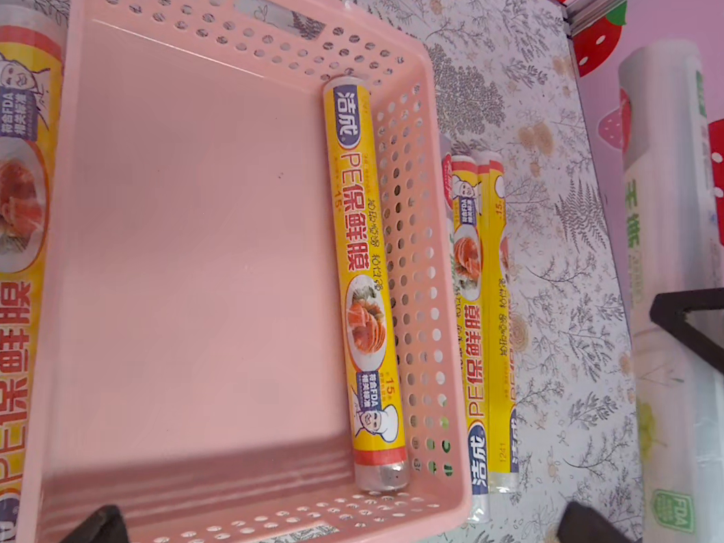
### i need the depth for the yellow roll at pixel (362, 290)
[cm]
34.8cm

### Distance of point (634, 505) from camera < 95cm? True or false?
True

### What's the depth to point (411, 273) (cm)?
36.7cm

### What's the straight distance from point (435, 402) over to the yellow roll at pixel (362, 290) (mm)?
93mm

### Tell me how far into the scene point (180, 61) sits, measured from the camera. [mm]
332mm

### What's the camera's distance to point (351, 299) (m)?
0.350m

